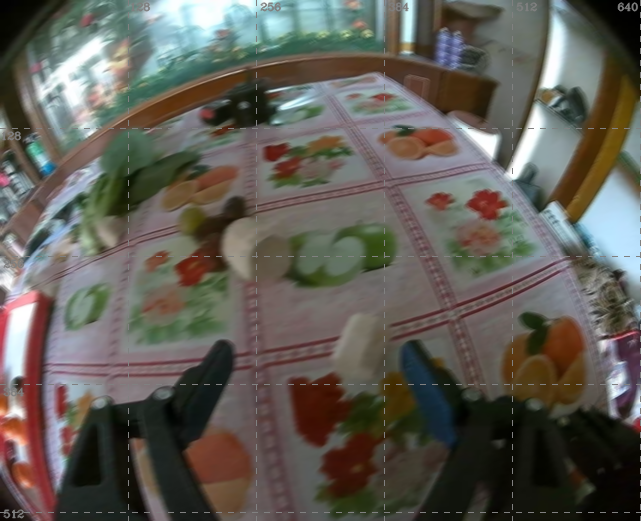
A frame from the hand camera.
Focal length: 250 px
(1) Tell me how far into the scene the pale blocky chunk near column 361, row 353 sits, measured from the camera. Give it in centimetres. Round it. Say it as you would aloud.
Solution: Eleven centimetres.
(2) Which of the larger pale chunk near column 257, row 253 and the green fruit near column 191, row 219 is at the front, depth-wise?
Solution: The larger pale chunk.
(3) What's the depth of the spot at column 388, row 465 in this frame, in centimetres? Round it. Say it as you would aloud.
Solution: Ten centimetres.
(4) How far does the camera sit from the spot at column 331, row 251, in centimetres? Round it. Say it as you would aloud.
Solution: Seventeen centimetres.
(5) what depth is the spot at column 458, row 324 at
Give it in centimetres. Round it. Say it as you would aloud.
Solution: Thirteen centimetres.
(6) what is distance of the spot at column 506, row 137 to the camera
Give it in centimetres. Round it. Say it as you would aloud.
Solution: Eighty-six centimetres.
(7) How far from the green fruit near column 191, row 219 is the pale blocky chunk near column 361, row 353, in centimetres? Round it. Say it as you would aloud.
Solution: Sixteen centimetres.
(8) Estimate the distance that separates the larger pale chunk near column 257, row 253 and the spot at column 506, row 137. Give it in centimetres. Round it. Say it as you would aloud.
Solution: One hundred forty-seven centimetres.
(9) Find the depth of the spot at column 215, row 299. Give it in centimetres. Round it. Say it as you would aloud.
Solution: Sixteen centimetres.
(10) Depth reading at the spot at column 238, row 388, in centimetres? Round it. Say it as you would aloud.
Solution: Thirteen centimetres.
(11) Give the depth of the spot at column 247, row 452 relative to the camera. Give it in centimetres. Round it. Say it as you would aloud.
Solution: Eleven centimetres.
